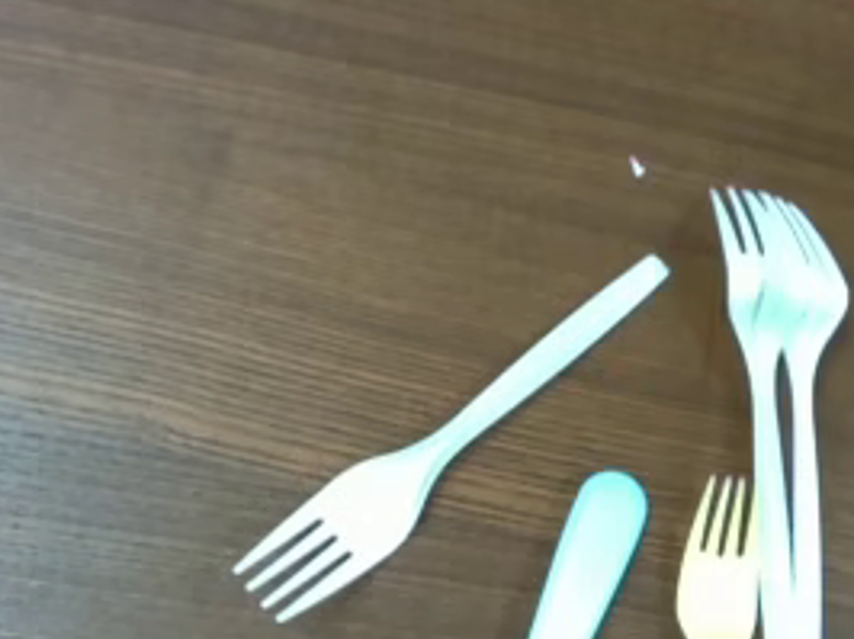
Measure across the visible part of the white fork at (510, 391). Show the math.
Physical size ≈ 16.2 cm
Edge pixels: (264, 597), (663, 264)
Apparent size = √((663 − 264)² + (597 − 264)²) = 520 px
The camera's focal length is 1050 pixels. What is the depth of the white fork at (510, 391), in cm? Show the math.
Depth = focal length × physical size / apparent size = 1050 × 16.2 / 520 = 32.7 cm
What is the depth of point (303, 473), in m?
0.302
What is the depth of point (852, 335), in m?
0.353
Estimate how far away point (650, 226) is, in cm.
34.5
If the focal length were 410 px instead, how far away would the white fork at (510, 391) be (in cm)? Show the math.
Depth = focal length × physical size / apparent size = 410 × 16.2 / 520 = 12.8 cm
